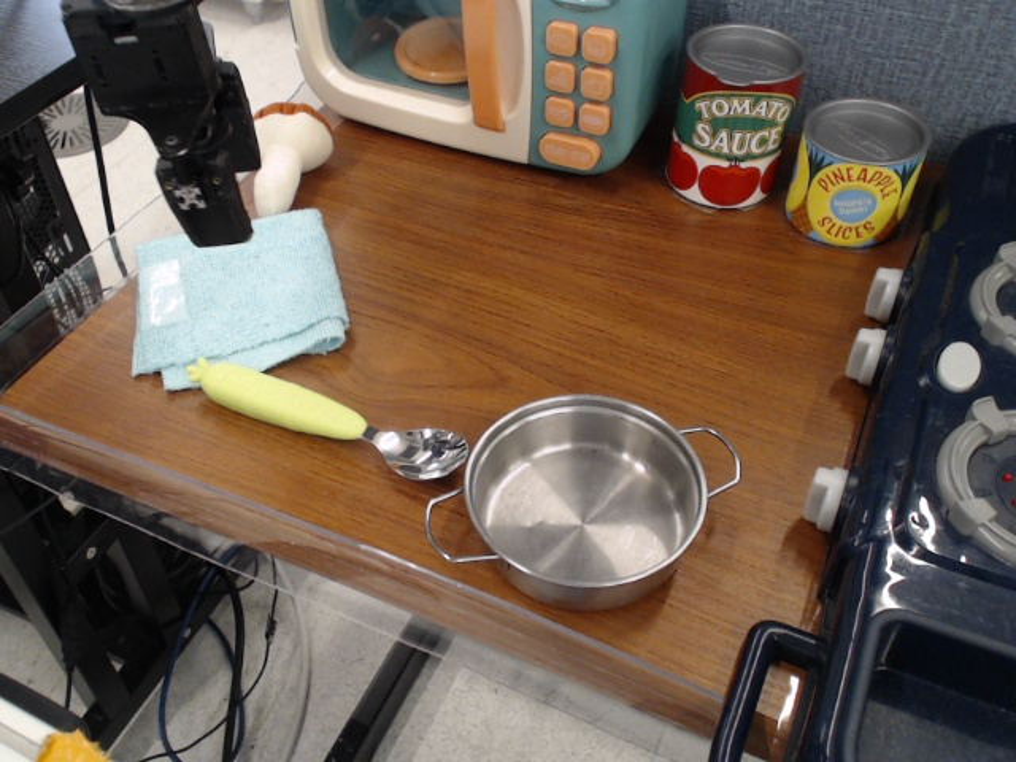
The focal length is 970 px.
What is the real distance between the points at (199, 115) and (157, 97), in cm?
2.2
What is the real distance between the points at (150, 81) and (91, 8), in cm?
3.4
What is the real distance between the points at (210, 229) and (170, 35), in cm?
8.5
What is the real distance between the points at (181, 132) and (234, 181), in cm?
3.3
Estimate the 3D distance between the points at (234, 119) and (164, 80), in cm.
6.5
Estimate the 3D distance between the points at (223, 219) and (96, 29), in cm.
9.1
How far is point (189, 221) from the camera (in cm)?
42.5
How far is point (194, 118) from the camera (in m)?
0.397
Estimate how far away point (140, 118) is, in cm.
40.0
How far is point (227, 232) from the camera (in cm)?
43.6
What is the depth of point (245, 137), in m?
0.470
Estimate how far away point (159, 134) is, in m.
0.391
